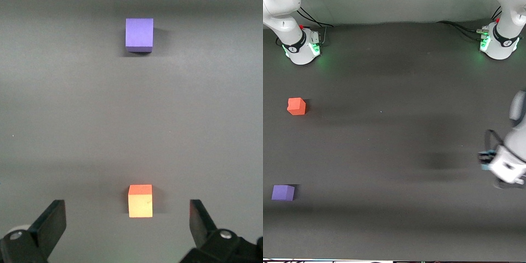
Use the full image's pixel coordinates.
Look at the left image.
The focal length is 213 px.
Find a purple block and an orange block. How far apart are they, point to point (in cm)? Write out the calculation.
Purple block: pixel (140, 34), depth ≈ 47.6 cm
Orange block: pixel (140, 201), depth ≈ 53.3 cm
Offset in the image plane ≈ 39.6 cm
Depth offset = 53.3 − 47.6 = 5.7 cm
Straight-line distance = √(offset in the image plane² + depth offset²) = √(39.6² + 5.7²) = 40.0 cm
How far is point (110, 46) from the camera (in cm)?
53.4
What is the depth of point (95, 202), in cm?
60.3
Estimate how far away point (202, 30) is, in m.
0.519
